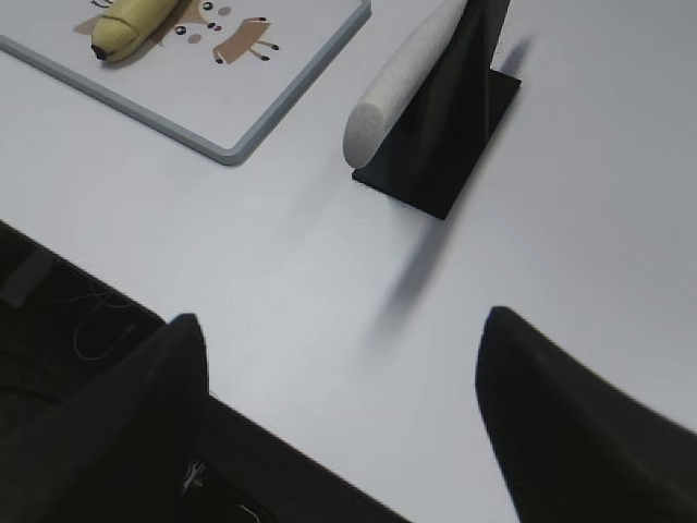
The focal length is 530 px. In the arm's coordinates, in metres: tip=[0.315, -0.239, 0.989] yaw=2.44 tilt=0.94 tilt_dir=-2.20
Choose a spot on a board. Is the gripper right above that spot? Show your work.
Board: pixel (216, 76)
Spot straight below the gripper: (376, 469)
Offset right in the image ≈ -0.121 m
Offset up in the image ≈ 0.303 m
Image right, in the arm's axes = (cos(yaw), sin(yaw)) = (cos(2.44), sin(2.44)) = (-0.764, 0.645)
Image up, in the arm's axes = (-sin(yaw), cos(yaw)) = (-0.645, -0.764)
Move = offset right * image right + offset up * image up = -0.121 * (-0.764, 0.645) + 0.303 * (-0.645, -0.764) = (-0.103, -0.310) m
New position = tip + move = (0.315, -0.239) + (-0.103, -0.310) = (0.212, -0.549) m
Distance to move = sqrt((-0.103)^2 + (-0.310)^2) = 0.327 m
Lined up (within 0.02 m)? 0.327 >= 0.02, so no
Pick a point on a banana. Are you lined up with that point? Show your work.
Banana: pixel (124, 26)
Spot straight below the gripper: (376, 469)
Offset right in the image ≈ -0.189 m
Offset up in the image ≈ 0.331 m
Image right, in the arm's axes = (cos(yaw), sin(yaw)) = (cos(2.44), sin(2.44)) = (-0.764, 0.645)
Image up, in the arm's axes = (-sin(yaw), cos(yaw)) = (-0.645, -0.764)
Move = offset right * image right + offset up * image up = -0.189 * (-0.764, 0.645) + 0.331 * (-0.645, -0.764) = (-0.069, -0.375) m
New position = tip + move = (0.315, -0.239) + (-0.069, -0.375) = (0.246, -0.614) m
Distance to move = sqrt((-0.069)^2 + (-0.375)^2) = 0.381 m
Lined up (within 0.02 m)? 0.381 >= 0.02, so no
